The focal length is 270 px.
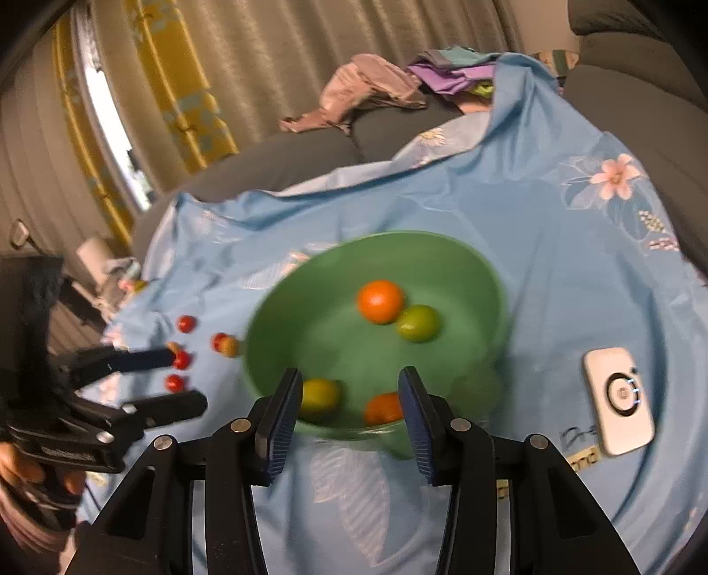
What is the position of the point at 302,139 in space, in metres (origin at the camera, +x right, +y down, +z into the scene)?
(-0.123, -0.404, 0.576)

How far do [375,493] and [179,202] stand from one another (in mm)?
762

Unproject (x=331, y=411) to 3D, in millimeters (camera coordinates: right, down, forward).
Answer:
(-18, 90, 216)

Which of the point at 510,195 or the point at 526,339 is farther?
the point at 510,195

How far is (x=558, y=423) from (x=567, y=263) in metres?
0.210

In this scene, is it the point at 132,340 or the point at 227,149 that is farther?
the point at 227,149

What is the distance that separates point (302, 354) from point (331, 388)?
0.212 feet

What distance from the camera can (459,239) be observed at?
35.0 cm

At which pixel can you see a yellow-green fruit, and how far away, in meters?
[320,395], 0.208 meters

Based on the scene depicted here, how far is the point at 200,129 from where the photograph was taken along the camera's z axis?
0.804 metres

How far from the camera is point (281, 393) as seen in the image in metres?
0.093

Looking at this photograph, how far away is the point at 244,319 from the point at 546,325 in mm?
377

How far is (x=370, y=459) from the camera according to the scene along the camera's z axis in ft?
0.591

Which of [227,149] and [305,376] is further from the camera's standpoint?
[227,149]

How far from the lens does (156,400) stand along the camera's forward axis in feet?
0.358

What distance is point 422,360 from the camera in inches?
9.12

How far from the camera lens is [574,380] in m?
0.167

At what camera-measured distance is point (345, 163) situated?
0.582 m

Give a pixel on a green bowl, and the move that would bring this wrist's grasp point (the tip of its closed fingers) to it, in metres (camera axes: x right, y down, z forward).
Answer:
[310,319], offset (-0.046, -0.020, 0.156)
